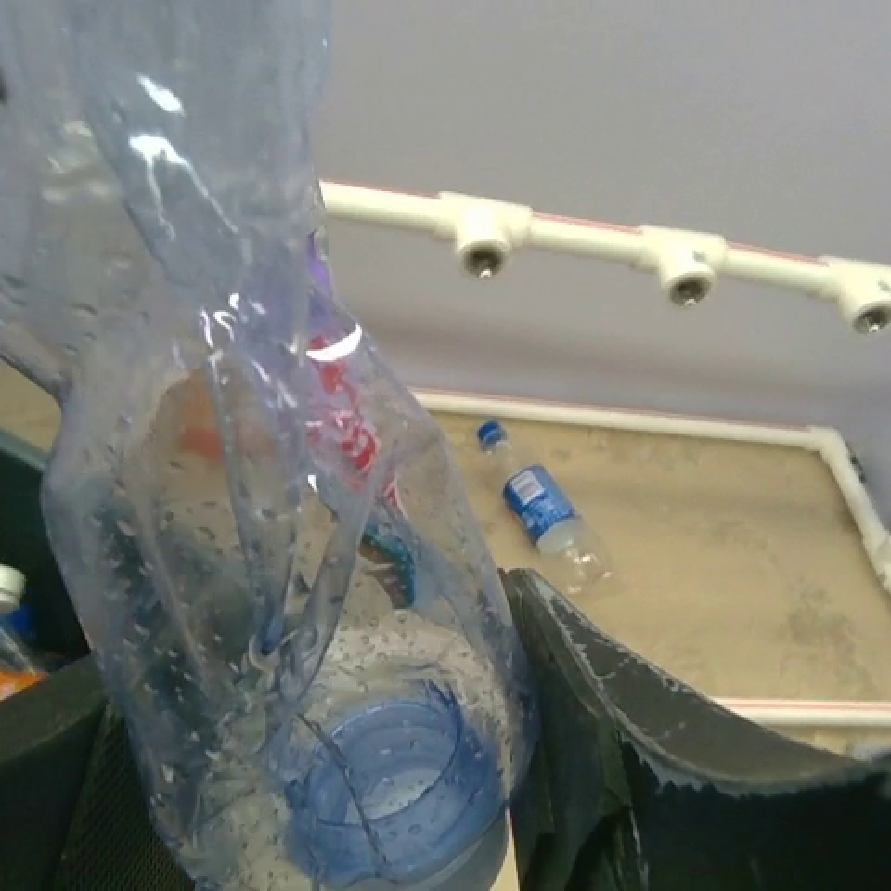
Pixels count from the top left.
<question>A puck slides from the bin near [17, 789] horizontally toward the right border of the image. Will it go over the image's central vertical line?</question>
<answer>yes</answer>
<question>Suppose the bin near [17, 789] gets flicked horizontally so it crosses the whole picture before leaving. Does it go left or right?</question>
<answer>right</answer>
